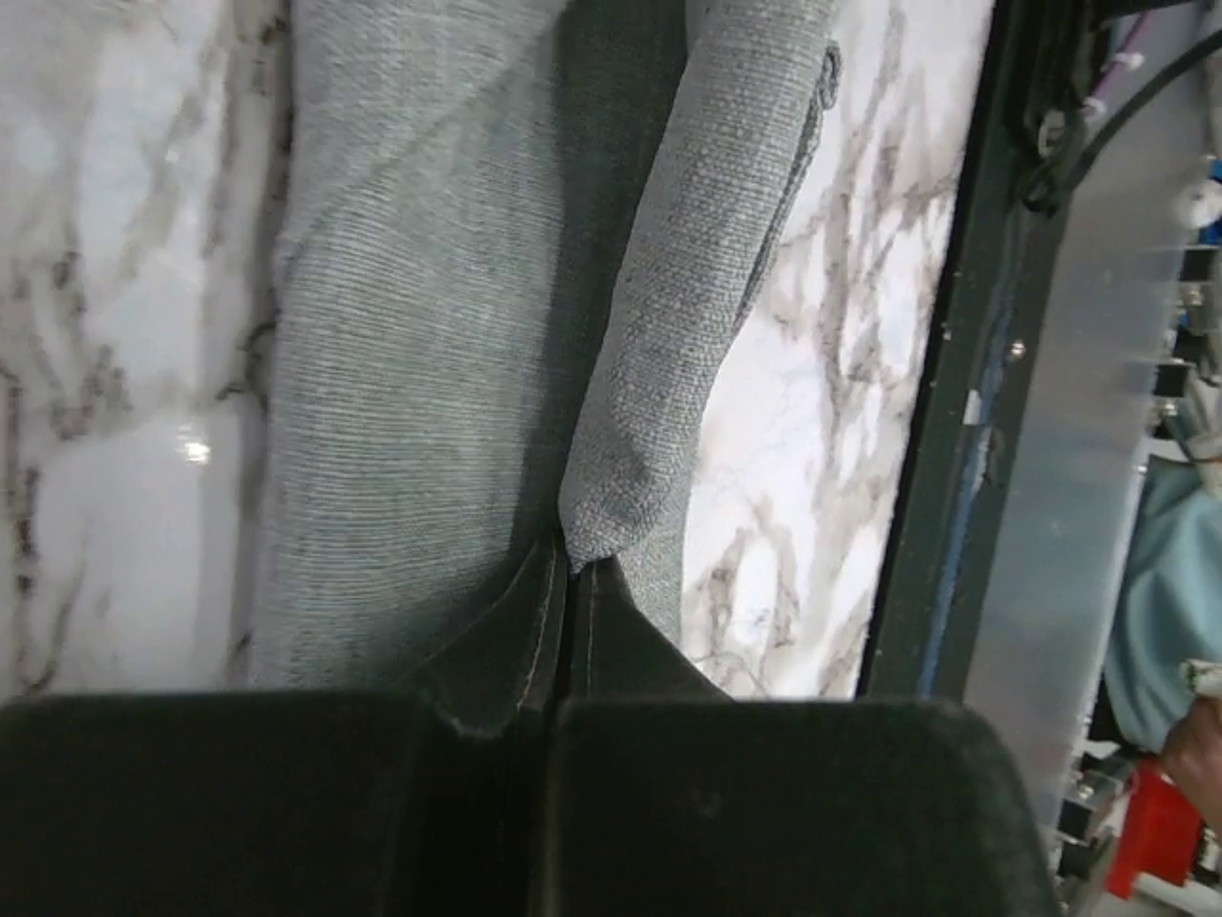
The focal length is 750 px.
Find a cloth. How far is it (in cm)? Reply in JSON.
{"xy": [482, 148], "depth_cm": 12.2}
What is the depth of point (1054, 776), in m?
0.648
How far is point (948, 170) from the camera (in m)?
0.287
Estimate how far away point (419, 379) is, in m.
0.118
